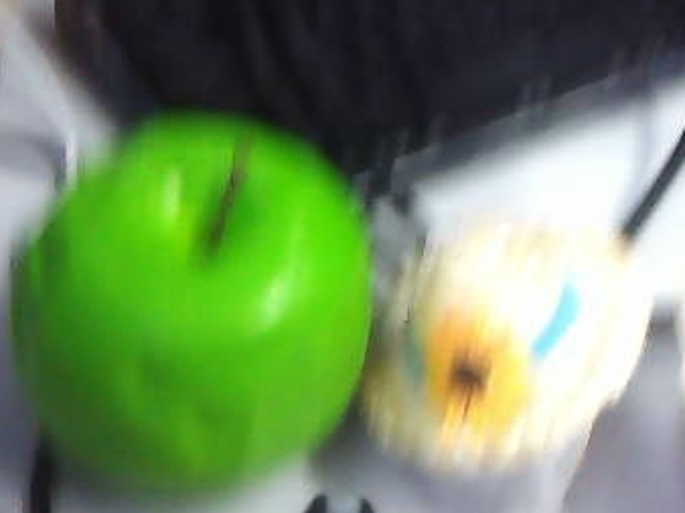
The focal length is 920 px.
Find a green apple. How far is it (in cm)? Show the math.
Pixel: (195, 309)
Edges: (13, 303), (369, 303)
Apparent size = 369 − 13 = 356 px
Physical size ≈ 7.5 cm
Distance from the camera = focal length × physical size / apparent size = 920 × 7.5 / 356 = 19.4 cm
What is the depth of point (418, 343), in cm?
21.5
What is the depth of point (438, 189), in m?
0.330
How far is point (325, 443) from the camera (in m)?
0.243
